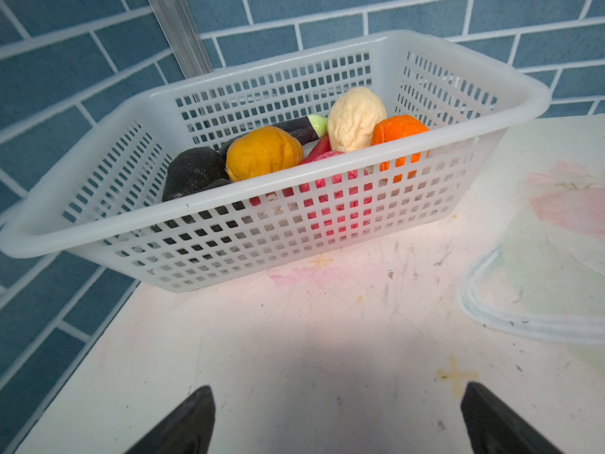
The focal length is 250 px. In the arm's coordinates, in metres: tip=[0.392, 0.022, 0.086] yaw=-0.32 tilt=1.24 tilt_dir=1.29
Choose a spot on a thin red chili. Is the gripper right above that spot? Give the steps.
Thin red chili: at (317, 150)
Going straight down, the gripper lands at: (350, 438)
Offset right in the picture ≈ -0.026 m
Offset up in the picture ≈ 0.273 m
Picture right, in the arm's axes = (cos(yaw), sin(yaw)) = (cos(-0.32), sin(-0.32)) = (0.949, -0.315)
Picture up, in the arm's axes = (-sin(yaw), cos(yaw)) = (0.315, 0.949)
Move = offset right * picture right + offset up * picture up = -0.026 * (0.949, -0.315) + 0.273 * (0.315, 0.949) = (0.061, 0.267) m
Goal = tip + move = (0.392, 0.022) + (0.061, 0.267) = (0.453, 0.289) m
Length of the move = sqrt(0.061^2 + 0.267^2) = 0.274 m
Lined up (within 0.02 m)? 0.274 >= 0.02, so no
